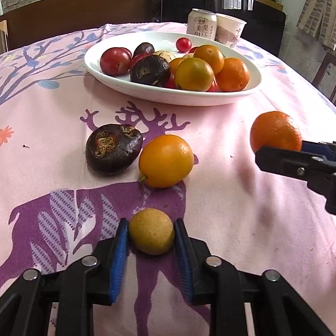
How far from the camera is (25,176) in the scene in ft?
0.447

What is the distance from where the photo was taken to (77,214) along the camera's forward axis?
127 millimetres

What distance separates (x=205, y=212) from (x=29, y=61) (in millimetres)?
432

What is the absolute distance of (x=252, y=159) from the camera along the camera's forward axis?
179mm

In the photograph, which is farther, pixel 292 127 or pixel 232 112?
pixel 232 112

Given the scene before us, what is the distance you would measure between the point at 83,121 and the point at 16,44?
1.072 m

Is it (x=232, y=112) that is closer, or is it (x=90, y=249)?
(x=90, y=249)

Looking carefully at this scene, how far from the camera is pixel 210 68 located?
0.166 metres

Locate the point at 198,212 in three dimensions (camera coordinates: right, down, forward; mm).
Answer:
(23, 32, 139)

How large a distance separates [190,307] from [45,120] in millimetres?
217

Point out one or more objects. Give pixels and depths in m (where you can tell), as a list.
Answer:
- small yellow-brown round fruit (151,236): 0.104 m
- dark brown water chestnut (114,148)
- yellow-orange citrus (165,161): 0.126 m
- orange (274,130): 0.125 m

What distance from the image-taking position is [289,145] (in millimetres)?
124

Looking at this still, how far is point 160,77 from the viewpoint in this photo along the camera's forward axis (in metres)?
0.171

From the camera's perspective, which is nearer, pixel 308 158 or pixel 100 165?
pixel 308 158

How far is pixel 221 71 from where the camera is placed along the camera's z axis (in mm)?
206

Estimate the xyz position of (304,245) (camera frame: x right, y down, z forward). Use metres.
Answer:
(0.117, 0.062, 0.127)

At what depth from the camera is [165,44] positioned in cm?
32.3

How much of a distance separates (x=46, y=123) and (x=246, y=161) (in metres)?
0.208
